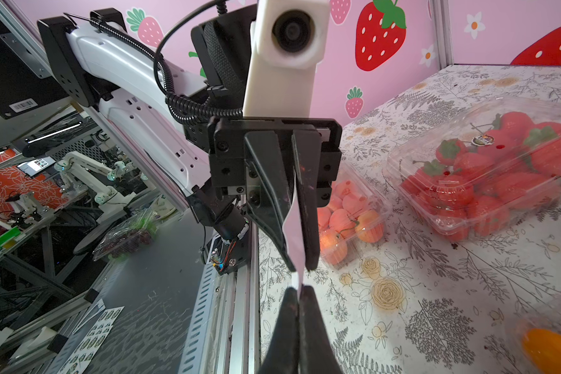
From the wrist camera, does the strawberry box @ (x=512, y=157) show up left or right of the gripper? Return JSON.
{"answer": "right"}

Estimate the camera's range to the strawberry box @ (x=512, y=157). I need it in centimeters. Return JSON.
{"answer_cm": 25.6}

